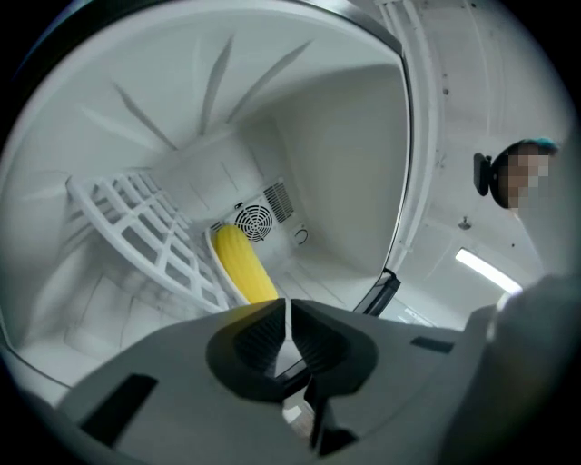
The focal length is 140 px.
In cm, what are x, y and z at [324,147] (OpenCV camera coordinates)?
(5.0, -11.9, 17.2)

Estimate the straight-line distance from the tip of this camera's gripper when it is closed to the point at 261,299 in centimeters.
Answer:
5.1

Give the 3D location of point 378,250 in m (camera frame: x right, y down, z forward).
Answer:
(0.158, 0.033, 0.217)

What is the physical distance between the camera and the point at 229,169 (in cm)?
19.5

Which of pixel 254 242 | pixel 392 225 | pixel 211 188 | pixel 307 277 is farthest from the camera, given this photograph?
pixel 307 277

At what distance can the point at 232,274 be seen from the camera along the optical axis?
14.8 cm

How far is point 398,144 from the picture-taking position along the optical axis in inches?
3.97

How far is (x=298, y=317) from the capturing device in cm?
9.5

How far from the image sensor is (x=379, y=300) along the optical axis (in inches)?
9.39

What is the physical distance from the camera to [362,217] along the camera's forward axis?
0.666 ft

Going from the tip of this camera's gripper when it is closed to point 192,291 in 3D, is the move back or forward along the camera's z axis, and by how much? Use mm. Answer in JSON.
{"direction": "back", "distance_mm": 32}

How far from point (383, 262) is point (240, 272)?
24.6cm

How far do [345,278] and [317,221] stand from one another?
145 millimetres

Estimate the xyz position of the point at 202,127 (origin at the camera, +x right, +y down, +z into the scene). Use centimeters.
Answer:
(-8.9, -10.8, 10.8)

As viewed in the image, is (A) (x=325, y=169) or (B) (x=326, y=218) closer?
(A) (x=325, y=169)

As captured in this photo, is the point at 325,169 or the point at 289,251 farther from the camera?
the point at 289,251

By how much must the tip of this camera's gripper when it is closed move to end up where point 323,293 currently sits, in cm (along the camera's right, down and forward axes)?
(6.7, 8.1, 16.6)

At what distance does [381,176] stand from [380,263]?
0.173m

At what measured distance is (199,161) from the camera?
166mm

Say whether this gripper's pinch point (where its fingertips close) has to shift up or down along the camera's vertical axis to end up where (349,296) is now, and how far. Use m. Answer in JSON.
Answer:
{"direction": "down", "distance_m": 0.081}

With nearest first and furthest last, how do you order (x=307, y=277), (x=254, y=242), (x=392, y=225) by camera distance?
(x=392, y=225), (x=254, y=242), (x=307, y=277)

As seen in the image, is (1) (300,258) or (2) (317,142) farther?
(1) (300,258)

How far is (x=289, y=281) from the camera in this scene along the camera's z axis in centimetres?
32.3

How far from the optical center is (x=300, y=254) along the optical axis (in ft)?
1.186

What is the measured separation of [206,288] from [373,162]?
0.213 meters

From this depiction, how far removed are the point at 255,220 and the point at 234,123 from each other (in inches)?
6.46

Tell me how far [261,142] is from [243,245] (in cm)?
17.2
